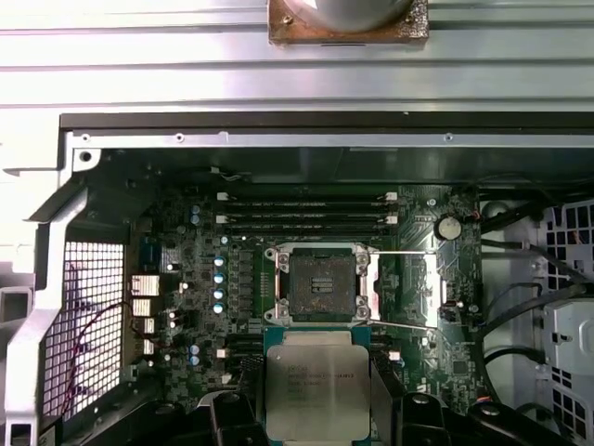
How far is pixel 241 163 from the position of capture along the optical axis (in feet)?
0.903

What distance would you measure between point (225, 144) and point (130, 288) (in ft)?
0.589

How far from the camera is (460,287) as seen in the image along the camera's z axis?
328 mm

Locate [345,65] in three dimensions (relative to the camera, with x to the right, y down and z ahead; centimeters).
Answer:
(4.9, -15.6, 35.4)

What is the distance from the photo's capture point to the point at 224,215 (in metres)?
0.325

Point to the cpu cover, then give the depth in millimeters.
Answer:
(434, 280), 327 millimeters

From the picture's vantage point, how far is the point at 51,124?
190 mm

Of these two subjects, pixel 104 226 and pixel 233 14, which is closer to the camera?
pixel 104 226

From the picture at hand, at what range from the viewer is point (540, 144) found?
0.183 m

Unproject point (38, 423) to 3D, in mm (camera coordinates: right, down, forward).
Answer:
(-130, 99, 184)

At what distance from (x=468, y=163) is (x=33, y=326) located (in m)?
0.285

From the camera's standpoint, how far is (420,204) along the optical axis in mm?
333

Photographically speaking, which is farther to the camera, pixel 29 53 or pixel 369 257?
pixel 29 53

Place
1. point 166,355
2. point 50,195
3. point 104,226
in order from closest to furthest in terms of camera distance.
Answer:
point 50,195 → point 104,226 → point 166,355

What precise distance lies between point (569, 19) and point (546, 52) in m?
0.039

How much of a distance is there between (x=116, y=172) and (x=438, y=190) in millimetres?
264

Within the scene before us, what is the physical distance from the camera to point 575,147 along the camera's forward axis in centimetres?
18.0

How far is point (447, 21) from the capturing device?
355 millimetres
